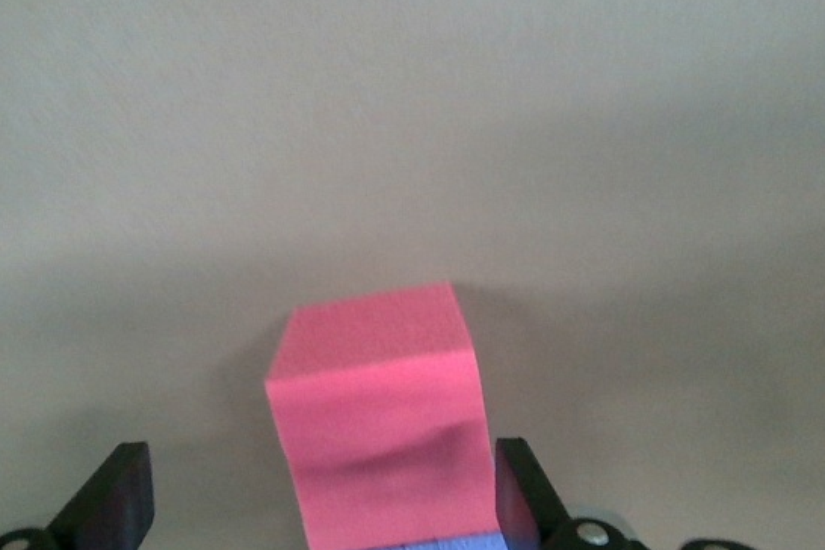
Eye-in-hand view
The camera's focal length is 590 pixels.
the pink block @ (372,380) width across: 56 mm
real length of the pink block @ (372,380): 79 mm
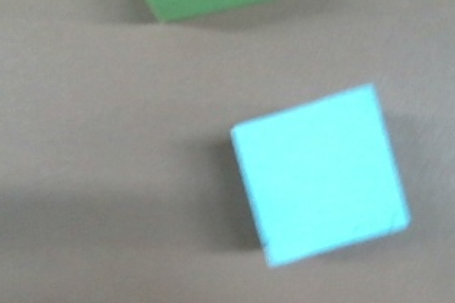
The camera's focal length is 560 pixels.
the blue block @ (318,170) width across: 59 mm
